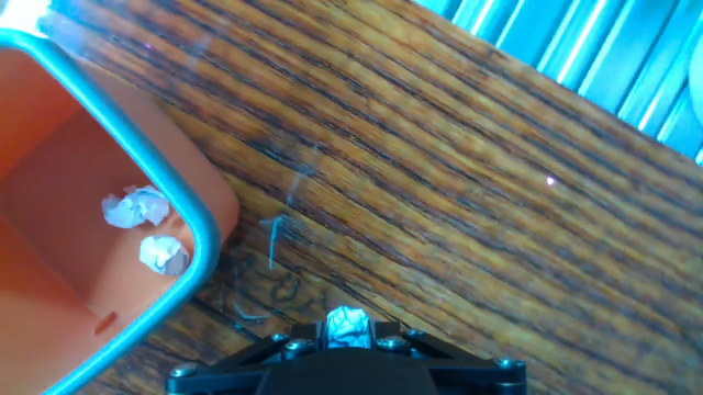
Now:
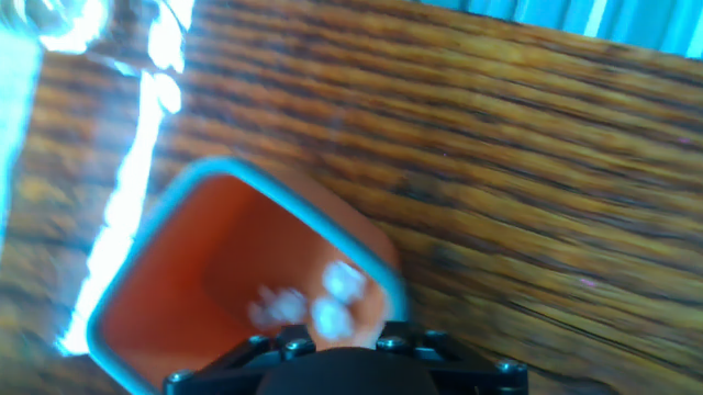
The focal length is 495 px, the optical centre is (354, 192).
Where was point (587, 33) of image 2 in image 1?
[472, 30]
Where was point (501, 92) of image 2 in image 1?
[380, 67]
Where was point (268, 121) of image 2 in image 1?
[117, 28]
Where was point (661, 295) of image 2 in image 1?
[486, 304]
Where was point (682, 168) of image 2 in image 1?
[530, 185]
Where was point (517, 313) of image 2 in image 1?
[347, 298]
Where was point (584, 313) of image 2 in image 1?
[412, 309]
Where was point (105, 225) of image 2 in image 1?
out of view
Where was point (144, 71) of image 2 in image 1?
out of view
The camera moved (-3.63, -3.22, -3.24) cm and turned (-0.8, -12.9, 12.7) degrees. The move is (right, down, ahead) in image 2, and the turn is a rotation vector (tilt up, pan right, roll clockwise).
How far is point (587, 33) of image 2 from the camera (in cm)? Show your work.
Match in image 1: (472, 30)
Lens distortion: small
Corrected for the turn = (472, 30) rotated by (0.8, 12.9, -12.7) degrees = (554, -27)
Shift in y = -27 - 33 = -60 px
Pixels from centre = -27 - 192 = -219 px
Depth = (focal length · move down - pixels from centre · move ahead) / shift = (495 · (-3.22) - (-219) · (-3.24)) / (-60) = (-1593.9 - 709.56) / (-60) = -2303.46 / (-60) = 38.4 cm
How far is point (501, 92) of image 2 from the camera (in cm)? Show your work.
Match in image 1: (380, 67)
Lens distortion: small
Corrected for the turn = (380, 67) rotated by (0.8, 12.9, -12.7) degrees = (464, 40)
Shift in y = 40 - 92 = -52 px
Pixels from centre = 40 - 192 = -152 px
Depth = (focal length · move down - pixels from centre · move ahead) / shift = (495 · (-3.22) - (-152) · (-3.24)) / (-52) = (-1593.9 - 492.48) / (-52) = -2086.38 / (-52) = 40.1 cm
